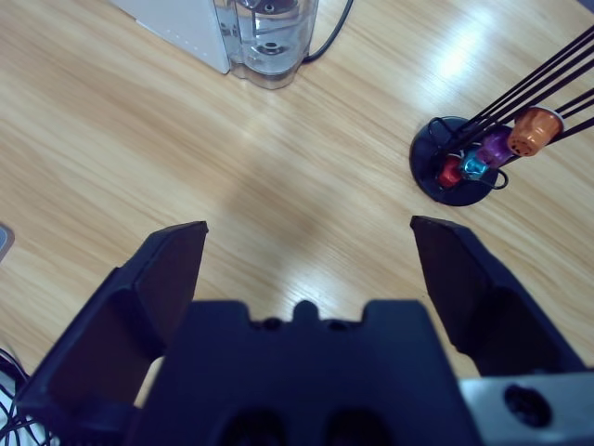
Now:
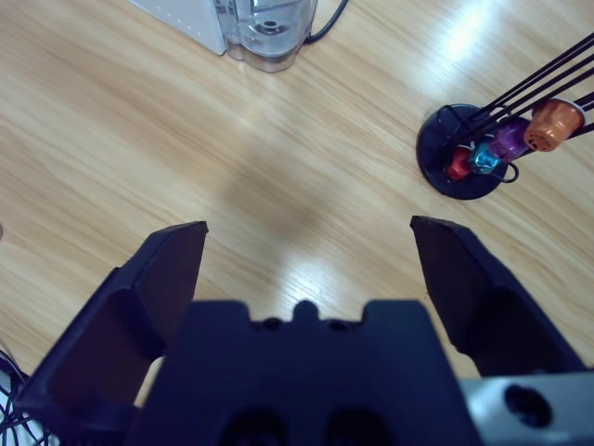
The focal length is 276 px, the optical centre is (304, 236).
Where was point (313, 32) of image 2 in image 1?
[310, 53]
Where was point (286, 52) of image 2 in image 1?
[286, 70]
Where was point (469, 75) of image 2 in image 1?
[459, 91]
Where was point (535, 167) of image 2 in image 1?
[525, 175]
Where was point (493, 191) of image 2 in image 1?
[484, 198]
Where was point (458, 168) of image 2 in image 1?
[450, 176]
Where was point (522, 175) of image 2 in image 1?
[512, 182]
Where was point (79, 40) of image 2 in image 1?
[93, 59]
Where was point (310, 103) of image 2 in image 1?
[309, 117]
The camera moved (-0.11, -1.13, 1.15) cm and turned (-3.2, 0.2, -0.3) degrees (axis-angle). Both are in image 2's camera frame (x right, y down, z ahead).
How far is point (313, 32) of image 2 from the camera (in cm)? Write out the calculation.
In image 1: (310, 53)
Lens distortion: small
With the camera's turn undone = (310, 53) rotated by (3.2, -0.2, 0.3) degrees = (310, 30)
Disparity in x = 310 - 313 = -3 px, too small to triangulate
Depth by eye ≈ 31.0 cm
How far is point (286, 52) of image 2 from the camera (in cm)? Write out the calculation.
In image 1: (286, 70)
Lens distortion: small
With the camera's turn undone = (286, 70) rotated by (3.2, -0.2, 0.3) degrees = (285, 48)
Disparity in y = 48 - 52 = -4 px, too small to triangulate
Depth by eye ≈ 28.0 cm
